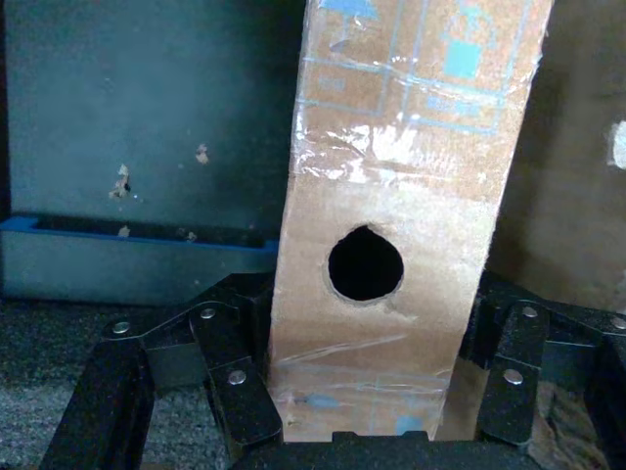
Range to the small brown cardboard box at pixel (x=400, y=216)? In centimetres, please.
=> 10.6 cm
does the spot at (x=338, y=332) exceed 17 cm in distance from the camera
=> no
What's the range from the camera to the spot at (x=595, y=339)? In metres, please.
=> 0.103 m
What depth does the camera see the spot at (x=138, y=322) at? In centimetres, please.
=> 11.2 cm
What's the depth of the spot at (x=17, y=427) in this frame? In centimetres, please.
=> 17.9 cm
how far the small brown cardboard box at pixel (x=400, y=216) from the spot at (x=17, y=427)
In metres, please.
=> 0.182 m
